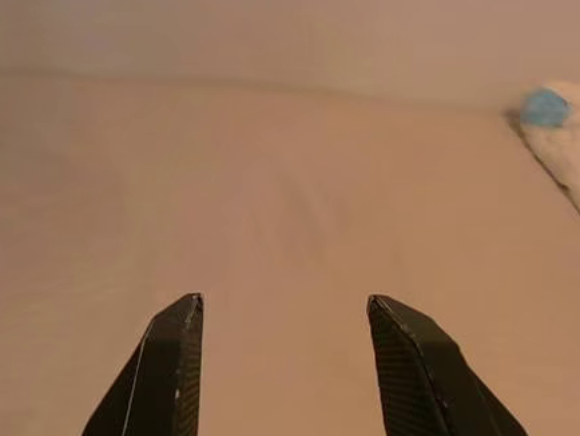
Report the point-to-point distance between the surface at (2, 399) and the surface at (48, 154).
41.0 centimeters

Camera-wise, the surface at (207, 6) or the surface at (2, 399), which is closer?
The surface at (2, 399)

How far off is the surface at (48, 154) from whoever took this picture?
75.2 centimeters

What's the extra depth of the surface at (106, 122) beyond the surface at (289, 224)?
13.4 centimeters

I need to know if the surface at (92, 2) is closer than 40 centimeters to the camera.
No

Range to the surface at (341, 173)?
77.7 centimeters

